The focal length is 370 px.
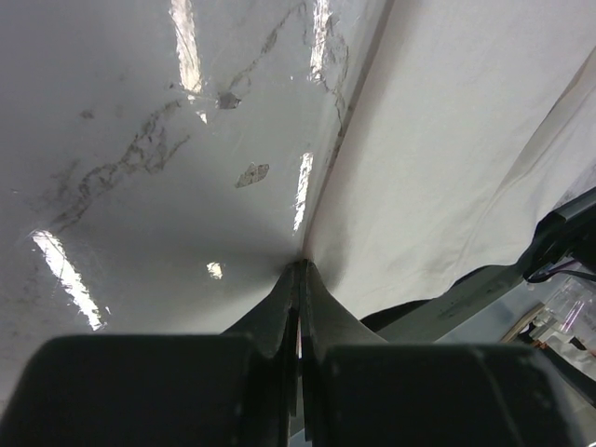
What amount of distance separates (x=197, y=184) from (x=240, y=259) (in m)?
0.038

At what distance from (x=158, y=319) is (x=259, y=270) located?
3.9 cm

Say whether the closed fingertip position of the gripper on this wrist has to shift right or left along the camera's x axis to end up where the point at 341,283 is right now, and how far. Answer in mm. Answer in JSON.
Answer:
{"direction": "right", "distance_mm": 20}

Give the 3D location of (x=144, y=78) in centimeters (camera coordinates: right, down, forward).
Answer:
(-3.2, -2.9, 7.3)

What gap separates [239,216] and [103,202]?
0.129ft

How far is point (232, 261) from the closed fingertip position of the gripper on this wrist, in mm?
34

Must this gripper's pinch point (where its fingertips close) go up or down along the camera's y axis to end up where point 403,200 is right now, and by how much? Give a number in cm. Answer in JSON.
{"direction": "up", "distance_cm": 2.9}

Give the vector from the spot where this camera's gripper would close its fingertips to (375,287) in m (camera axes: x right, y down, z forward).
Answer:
(0.042, 0.016, 0.054)

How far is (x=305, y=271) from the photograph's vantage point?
130mm

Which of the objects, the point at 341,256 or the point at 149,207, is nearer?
the point at 149,207

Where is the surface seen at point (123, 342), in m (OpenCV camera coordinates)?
(-0.017, 0.011, 0.034)

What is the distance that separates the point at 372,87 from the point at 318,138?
22 mm

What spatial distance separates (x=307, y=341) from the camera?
74 millimetres

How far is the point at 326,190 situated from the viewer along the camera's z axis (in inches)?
5.05

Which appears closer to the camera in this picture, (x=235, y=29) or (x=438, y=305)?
(x=235, y=29)

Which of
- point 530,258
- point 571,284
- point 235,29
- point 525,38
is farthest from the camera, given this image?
point 571,284

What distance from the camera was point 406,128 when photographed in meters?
0.128

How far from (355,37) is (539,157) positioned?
17.5 cm

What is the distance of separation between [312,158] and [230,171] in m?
0.028

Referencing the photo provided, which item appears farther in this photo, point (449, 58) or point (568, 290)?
point (568, 290)

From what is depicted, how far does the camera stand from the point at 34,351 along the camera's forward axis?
0.337 feet

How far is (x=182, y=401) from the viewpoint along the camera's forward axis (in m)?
0.030

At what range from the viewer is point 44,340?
0.102 metres

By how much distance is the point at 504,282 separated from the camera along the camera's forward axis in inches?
15.53

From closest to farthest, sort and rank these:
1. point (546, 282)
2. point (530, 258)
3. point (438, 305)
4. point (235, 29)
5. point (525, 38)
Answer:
1. point (235, 29)
2. point (525, 38)
3. point (438, 305)
4. point (530, 258)
5. point (546, 282)

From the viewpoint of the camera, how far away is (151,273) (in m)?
0.108

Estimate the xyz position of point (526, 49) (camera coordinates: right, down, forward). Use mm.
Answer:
(86, -68, 139)
